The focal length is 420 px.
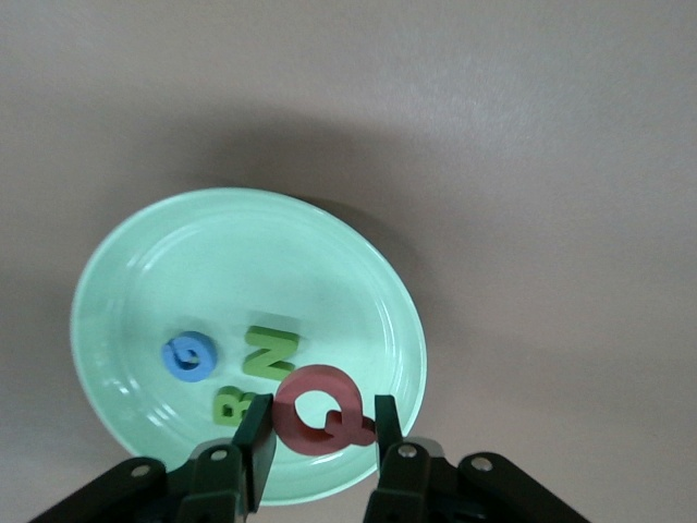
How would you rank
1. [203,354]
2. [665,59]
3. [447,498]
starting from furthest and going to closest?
[203,354], [665,59], [447,498]

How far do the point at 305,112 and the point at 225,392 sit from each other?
171 mm

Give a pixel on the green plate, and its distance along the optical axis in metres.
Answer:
(217, 251), 0.236 metres

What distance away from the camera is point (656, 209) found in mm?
218

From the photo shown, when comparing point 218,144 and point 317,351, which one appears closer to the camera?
point 218,144

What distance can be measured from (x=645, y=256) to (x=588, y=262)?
0.097ft

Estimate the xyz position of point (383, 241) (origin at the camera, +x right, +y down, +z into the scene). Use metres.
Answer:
(0.018, -0.012, 0.232)

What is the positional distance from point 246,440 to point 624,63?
23.1 centimetres

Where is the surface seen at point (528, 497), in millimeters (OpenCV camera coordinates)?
(40, 53, 95)

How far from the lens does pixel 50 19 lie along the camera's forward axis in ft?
0.684

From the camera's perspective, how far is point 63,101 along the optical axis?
22.0cm

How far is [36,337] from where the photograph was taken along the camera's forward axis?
26.5 cm

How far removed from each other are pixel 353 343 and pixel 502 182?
122 mm

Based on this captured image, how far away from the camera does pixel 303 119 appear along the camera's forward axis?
8.49 inches

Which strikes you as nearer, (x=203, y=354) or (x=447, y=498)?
(x=447, y=498)

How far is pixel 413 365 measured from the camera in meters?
0.231

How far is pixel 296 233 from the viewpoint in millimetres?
228

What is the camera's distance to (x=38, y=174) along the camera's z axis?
0.233 meters
